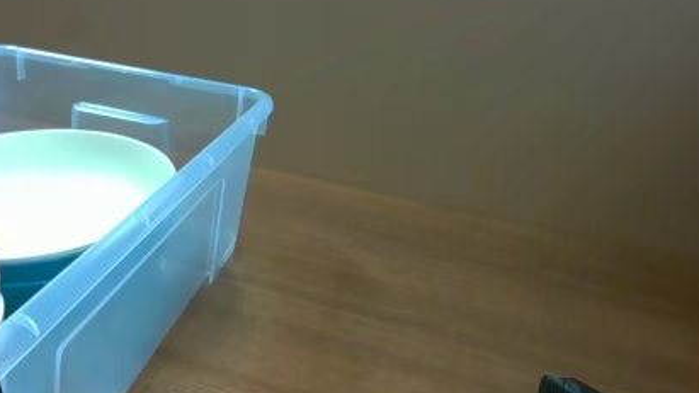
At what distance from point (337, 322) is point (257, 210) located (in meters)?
0.178

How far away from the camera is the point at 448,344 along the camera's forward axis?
0.411m

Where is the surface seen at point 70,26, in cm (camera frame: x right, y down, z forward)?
(-32.9, -20.1, 61.6)

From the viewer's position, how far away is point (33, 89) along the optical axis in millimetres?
460

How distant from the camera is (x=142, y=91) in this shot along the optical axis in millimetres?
451

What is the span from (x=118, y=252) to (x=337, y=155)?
0.428 m

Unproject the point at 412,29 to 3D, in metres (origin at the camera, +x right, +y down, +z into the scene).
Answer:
(0.061, -0.166, 0.559)

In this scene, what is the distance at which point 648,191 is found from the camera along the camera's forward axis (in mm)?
588

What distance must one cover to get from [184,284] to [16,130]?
255mm

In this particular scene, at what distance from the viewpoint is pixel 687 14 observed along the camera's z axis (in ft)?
1.684

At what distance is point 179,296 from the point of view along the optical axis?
0.352 metres

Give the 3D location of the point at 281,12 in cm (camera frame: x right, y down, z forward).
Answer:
(-7.2, -19.2, 57.3)

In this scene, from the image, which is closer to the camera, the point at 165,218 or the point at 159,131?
the point at 165,218

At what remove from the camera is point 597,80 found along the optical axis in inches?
21.68

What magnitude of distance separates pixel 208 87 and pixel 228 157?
129mm

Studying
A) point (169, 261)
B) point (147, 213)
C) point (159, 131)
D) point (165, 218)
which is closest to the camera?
point (147, 213)

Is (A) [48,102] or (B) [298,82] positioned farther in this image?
(B) [298,82]

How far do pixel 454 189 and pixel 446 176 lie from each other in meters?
0.018

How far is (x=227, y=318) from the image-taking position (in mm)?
389

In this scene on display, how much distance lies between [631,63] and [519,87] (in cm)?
9.7

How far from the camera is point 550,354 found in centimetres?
42.1

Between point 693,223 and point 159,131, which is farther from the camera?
point 693,223

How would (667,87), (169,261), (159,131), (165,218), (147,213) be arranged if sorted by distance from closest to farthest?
(147,213)
(165,218)
(169,261)
(159,131)
(667,87)
